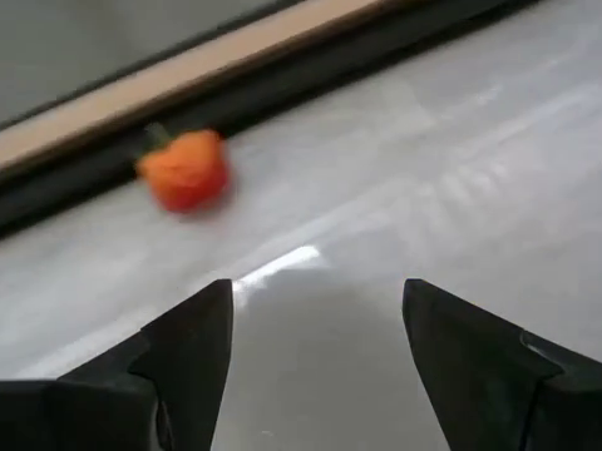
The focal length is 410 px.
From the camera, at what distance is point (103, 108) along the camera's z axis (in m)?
0.16

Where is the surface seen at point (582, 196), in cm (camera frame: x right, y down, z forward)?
(11.5, -1.2, 17.0)

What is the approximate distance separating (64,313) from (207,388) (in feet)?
0.36

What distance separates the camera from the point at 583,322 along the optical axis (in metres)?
0.16

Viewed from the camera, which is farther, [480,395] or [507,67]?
[507,67]

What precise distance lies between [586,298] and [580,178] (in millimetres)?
49

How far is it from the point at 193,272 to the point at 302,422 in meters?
0.07

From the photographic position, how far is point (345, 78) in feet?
0.58

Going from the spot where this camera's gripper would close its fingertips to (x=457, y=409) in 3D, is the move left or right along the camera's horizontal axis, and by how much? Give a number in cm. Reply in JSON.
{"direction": "right", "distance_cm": 2.6}

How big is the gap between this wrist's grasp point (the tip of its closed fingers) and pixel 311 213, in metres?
0.06

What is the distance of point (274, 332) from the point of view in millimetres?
159

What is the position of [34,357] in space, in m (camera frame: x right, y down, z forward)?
(-0.107, 0.053, 0.156)

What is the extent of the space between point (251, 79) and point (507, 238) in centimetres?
12.2

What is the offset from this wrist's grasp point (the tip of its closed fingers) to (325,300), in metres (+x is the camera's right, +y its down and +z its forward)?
(0.005, 0.009, 0.052)

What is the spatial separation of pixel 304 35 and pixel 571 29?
0.12 meters

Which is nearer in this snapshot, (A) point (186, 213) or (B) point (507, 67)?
(A) point (186, 213)

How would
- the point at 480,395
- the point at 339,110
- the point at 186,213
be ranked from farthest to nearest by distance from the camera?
the point at 339,110 → the point at 186,213 → the point at 480,395

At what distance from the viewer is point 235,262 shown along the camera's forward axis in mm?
164

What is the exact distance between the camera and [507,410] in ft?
0.22

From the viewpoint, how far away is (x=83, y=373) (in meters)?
0.06

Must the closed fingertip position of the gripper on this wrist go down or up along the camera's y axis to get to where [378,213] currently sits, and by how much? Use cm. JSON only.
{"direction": "up", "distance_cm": 2.5}

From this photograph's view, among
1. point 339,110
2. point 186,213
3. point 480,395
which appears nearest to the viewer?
point 480,395

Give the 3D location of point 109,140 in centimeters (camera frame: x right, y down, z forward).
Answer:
(-7.7, -3.4, 15.9)

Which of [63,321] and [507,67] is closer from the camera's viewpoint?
[63,321]

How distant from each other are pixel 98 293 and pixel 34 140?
0.07 m

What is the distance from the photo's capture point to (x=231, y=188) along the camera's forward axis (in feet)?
0.56

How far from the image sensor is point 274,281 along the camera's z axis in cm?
16.3
